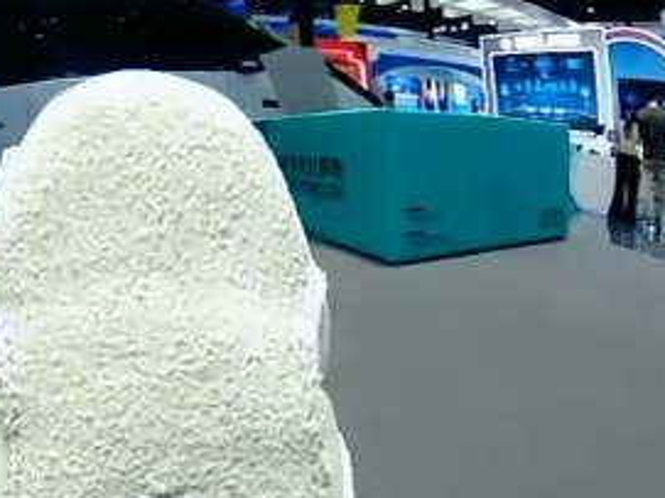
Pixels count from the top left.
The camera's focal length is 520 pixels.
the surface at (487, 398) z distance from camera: 24.0 cm
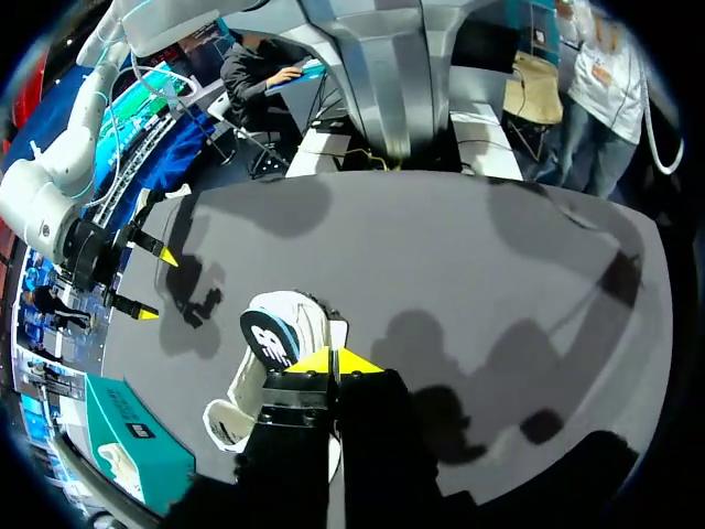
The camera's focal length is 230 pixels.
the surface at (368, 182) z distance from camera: 39.3 cm
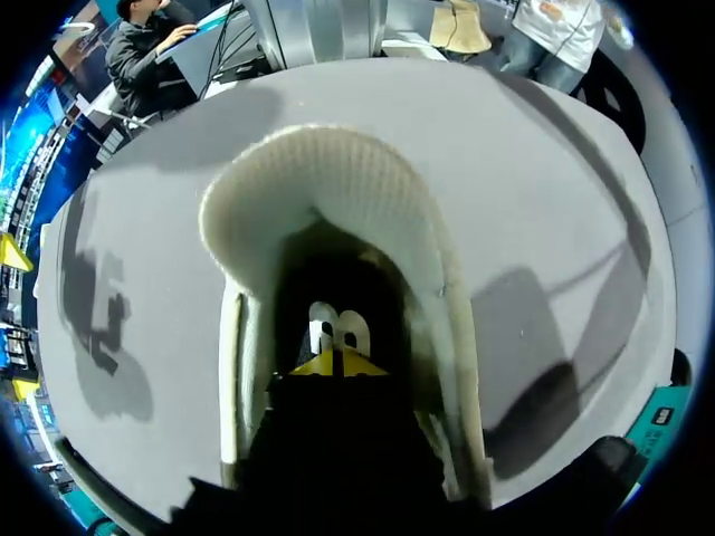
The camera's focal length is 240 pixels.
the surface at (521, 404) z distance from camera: 12.0 cm
